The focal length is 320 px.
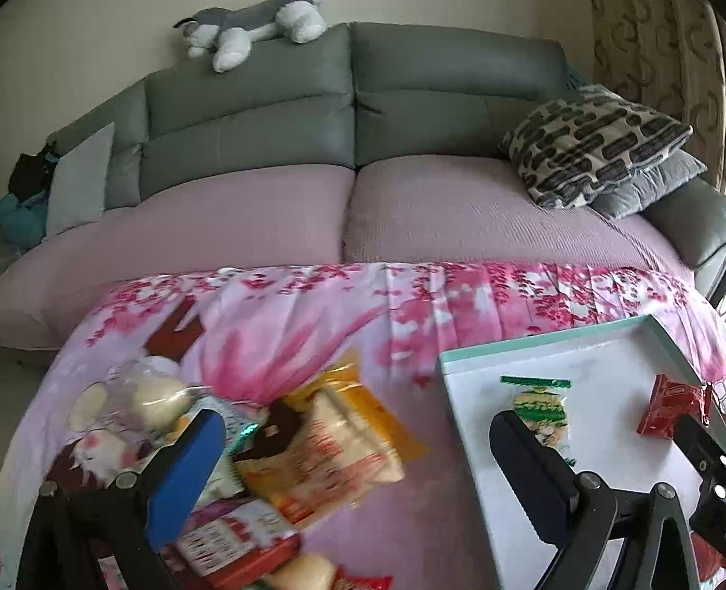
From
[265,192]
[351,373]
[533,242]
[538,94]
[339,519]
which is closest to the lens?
[339,519]

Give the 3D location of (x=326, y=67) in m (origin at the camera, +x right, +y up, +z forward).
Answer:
(-0.109, 0.735, 0.832)

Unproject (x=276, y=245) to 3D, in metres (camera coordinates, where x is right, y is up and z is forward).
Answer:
(-0.140, 0.082, 0.505)

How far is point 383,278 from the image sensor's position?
0.388 meters

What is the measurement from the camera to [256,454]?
0.722 feet

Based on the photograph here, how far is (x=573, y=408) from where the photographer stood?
226 mm

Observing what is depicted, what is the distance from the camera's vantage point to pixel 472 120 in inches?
31.99

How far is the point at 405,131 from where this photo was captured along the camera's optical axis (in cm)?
84.5

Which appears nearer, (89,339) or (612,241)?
(89,339)

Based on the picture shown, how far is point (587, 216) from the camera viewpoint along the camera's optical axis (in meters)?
0.495

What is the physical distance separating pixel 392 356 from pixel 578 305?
0.248 m

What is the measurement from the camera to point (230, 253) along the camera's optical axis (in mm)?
490

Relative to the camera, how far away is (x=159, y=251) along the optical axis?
523mm

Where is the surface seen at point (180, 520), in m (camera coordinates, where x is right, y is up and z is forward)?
(-0.051, -0.061, 0.061)

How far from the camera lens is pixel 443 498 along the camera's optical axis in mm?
186

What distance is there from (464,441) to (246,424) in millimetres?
162

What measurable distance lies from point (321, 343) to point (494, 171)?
617 mm

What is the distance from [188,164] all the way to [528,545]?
116.8 centimetres

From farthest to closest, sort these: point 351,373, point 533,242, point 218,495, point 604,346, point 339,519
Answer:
point 533,242, point 604,346, point 351,373, point 339,519, point 218,495

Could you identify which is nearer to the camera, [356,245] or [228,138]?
[356,245]

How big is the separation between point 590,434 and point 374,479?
19.8cm

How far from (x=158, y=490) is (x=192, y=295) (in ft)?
1.217

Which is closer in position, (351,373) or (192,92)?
(351,373)
